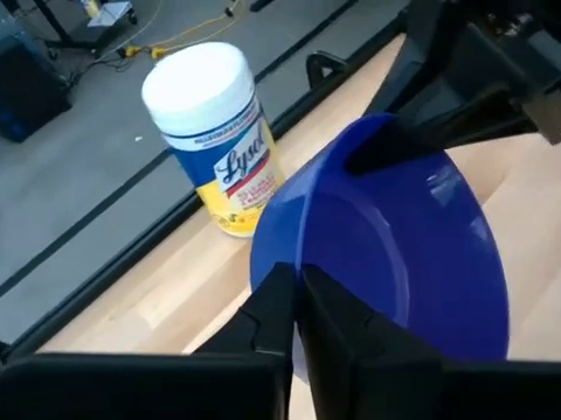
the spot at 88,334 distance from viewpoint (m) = 0.45
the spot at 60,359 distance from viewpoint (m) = 0.03
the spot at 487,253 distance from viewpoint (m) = 0.18
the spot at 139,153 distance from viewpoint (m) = 2.15
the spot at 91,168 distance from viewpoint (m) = 2.17
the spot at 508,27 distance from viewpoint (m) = 0.14
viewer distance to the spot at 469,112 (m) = 0.15
